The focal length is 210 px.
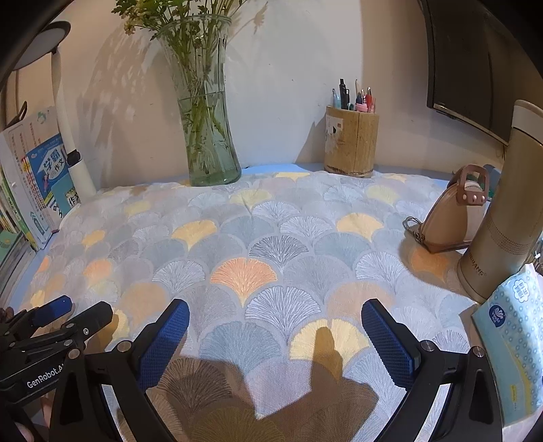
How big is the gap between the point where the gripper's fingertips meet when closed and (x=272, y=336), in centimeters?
3.4

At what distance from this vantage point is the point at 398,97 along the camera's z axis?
0.961 feet

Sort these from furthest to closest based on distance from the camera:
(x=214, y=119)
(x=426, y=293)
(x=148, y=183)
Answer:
(x=148, y=183), (x=214, y=119), (x=426, y=293)

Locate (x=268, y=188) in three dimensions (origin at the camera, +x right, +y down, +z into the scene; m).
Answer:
(-0.007, -0.076, 0.297)

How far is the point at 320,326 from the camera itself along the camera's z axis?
0.468 feet

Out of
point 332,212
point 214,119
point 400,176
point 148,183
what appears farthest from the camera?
point 148,183

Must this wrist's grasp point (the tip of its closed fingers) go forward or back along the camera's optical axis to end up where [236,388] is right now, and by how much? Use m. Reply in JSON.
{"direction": "back", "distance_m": 0.019}

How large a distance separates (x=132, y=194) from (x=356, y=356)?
42.5cm

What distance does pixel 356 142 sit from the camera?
284 mm

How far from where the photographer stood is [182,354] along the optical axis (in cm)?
12.7

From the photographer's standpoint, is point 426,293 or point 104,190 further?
point 104,190

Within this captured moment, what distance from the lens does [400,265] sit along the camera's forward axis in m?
0.178

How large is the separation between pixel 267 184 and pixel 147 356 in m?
0.280

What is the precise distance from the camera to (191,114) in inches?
10.57

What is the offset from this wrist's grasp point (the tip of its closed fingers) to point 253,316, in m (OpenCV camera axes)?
(-0.016, 0.021, 0.024)

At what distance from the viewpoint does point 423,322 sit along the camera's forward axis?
0.426 ft

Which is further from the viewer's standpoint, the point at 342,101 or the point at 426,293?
the point at 342,101

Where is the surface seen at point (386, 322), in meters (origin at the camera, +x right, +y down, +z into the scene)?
(0.052, 0.038, 0.081)

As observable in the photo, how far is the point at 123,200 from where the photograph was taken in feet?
1.039

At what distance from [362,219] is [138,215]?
31.7 centimetres

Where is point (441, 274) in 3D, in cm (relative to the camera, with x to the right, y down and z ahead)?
(17.1, 3.5, 16.1)

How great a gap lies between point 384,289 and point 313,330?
73 millimetres

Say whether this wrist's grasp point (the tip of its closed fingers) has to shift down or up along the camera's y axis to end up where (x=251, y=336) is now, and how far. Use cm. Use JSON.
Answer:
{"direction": "down", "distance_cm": 3.3}

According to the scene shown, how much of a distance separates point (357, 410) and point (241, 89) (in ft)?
1.441

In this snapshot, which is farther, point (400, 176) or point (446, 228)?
point (400, 176)

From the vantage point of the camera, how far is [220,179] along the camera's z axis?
1.089 ft

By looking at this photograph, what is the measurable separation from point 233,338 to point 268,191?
209 mm
